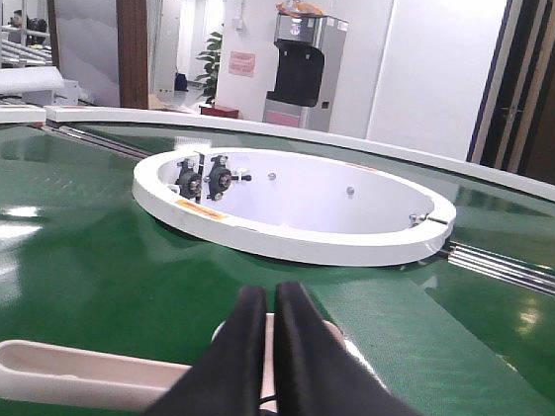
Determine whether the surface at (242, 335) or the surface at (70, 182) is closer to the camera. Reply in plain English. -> It's the surface at (242, 335).
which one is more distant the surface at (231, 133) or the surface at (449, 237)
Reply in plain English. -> The surface at (231, 133) is deeper.
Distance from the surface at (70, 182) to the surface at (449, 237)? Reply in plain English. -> Somewhere around 66.8 cm.
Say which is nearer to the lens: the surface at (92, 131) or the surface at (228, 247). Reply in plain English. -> The surface at (228, 247) is closest.
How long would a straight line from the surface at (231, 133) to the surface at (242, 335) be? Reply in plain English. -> Straight line: 156.6 cm.
